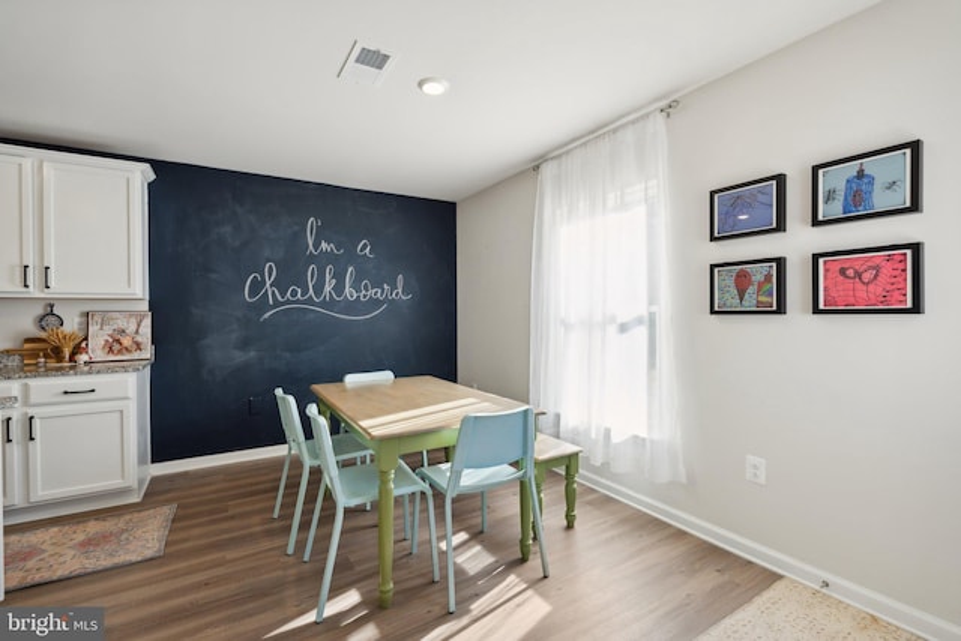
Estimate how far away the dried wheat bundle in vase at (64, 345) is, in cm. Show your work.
Edges: (44, 337), (84, 337)
Real size ≈ 26.4 cm
Apparent size = 84 − 44 = 40 px
Focal length ≈ 470 px
Depth = focal length × real size ÷ apparent size = 470 × 26.4 ÷ 40 = 310.2 cm
